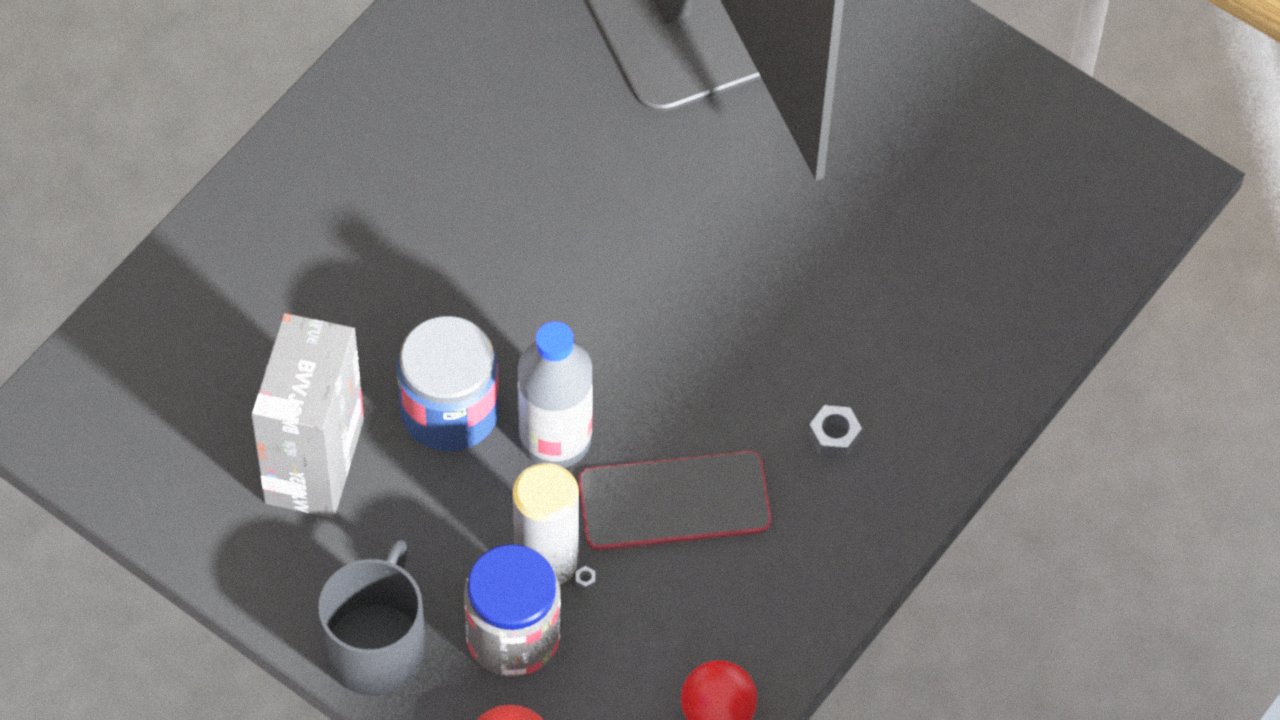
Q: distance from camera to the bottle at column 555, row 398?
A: ~3.22m
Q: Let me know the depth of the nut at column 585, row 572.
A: ~3.27m
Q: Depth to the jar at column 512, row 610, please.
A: ~3.15m
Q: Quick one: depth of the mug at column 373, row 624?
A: ~3.25m
